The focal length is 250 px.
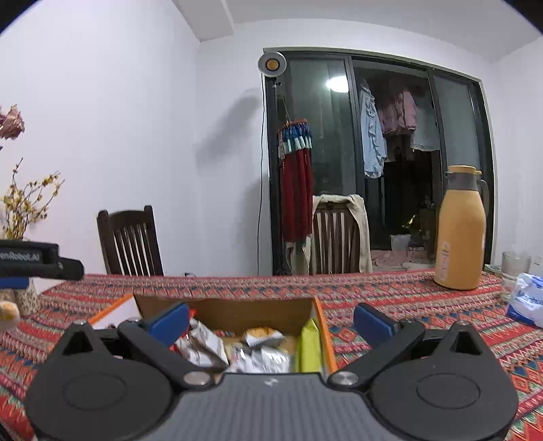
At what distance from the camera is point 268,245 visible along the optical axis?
201.1 cm

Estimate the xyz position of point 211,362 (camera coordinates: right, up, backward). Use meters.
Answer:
(-0.078, -0.151, -0.293)

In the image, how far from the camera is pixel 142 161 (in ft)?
3.838

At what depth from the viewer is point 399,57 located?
5.519 ft

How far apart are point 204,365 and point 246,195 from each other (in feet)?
5.791

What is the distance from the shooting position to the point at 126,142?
100.2 cm

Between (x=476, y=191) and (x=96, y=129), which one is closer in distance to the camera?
(x=476, y=191)

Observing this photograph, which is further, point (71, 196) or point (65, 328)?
point (71, 196)

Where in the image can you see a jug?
(460, 231)

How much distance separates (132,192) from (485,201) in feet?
9.828

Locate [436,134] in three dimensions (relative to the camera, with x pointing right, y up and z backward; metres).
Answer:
(1.936, 1.303, -2.305)

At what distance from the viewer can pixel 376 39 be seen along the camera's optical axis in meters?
1.659

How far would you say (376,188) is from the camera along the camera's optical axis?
10.221ft

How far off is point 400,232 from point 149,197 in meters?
3.426

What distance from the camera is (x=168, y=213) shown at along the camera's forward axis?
149.3cm

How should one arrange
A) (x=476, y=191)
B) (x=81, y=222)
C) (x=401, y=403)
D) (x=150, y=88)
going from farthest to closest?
(x=150, y=88)
(x=81, y=222)
(x=476, y=191)
(x=401, y=403)

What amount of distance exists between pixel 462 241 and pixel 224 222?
5.676 feet

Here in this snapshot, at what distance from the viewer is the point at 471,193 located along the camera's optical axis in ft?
1.549
